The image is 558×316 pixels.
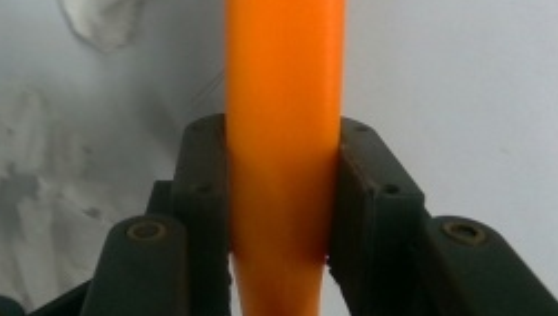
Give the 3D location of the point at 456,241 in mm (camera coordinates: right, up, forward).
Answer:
(25, -12, 73)

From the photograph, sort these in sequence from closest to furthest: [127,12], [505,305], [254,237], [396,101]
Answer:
[505,305] → [254,237] → [127,12] → [396,101]

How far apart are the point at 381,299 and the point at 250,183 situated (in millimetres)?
30

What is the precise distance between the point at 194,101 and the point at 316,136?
7.6cm

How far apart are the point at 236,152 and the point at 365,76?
0.323 feet

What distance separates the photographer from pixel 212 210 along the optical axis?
0.08m

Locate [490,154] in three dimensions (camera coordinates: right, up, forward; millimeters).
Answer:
(82, 2, 198)

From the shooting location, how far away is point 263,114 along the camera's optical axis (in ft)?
0.28

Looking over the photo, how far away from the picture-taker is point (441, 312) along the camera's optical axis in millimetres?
66

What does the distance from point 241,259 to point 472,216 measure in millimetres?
131

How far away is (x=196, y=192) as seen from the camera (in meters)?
0.08

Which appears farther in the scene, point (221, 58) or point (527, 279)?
point (221, 58)

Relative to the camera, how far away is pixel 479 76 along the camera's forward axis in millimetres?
193

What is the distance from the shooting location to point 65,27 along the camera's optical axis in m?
0.14

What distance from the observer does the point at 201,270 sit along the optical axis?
0.08m

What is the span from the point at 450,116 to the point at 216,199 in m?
0.14

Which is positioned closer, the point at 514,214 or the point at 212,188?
the point at 212,188

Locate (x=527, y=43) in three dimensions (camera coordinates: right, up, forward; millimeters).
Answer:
(99, 46, 200)

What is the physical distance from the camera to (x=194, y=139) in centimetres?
9.5

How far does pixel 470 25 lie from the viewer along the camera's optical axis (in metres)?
0.19

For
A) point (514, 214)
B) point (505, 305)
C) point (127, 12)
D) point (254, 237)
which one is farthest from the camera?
point (514, 214)

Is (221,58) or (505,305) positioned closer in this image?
(505,305)

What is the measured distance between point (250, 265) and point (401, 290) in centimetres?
2.9
